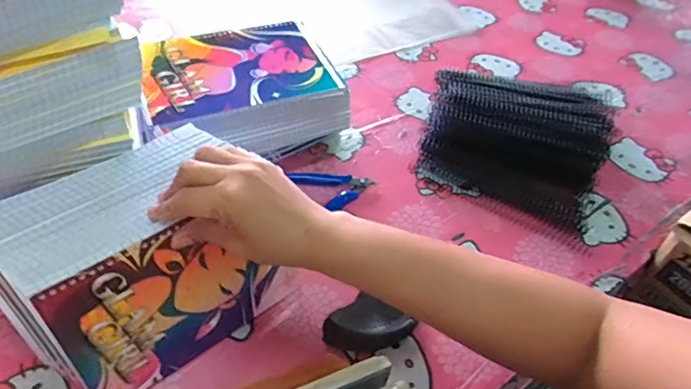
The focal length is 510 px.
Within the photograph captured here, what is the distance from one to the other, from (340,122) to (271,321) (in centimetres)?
24.4

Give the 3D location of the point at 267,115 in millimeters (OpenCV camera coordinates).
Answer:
(-84, -85, 548)

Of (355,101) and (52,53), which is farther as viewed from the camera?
(355,101)

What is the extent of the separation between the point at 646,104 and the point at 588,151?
0.214 meters

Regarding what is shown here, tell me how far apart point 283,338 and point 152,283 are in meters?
0.141

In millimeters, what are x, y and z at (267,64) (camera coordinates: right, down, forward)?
(-90, -149, 584)

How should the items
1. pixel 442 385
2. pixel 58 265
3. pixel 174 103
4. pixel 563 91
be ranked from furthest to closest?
pixel 563 91
pixel 174 103
pixel 442 385
pixel 58 265

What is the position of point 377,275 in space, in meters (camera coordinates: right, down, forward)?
(0.023, 0.058, 0.364)

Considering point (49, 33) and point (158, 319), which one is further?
point (158, 319)

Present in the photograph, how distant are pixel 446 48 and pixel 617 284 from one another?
48.2 centimetres

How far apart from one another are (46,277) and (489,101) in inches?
20.98

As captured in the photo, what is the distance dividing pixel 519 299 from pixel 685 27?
2.940 feet

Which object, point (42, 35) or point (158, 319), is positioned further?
point (158, 319)

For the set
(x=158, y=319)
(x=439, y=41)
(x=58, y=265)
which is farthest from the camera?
(x=439, y=41)

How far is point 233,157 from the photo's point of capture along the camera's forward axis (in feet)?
1.220

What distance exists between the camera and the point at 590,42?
874 millimetres

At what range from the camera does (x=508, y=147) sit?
24.51 inches

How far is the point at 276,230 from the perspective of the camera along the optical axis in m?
0.351

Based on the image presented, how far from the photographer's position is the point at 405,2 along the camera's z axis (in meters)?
1.038

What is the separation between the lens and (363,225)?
14.64 inches

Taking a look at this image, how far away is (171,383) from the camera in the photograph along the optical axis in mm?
441

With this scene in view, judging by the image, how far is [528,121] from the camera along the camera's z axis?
63.9 cm

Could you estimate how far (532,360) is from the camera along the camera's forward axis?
0.357 m
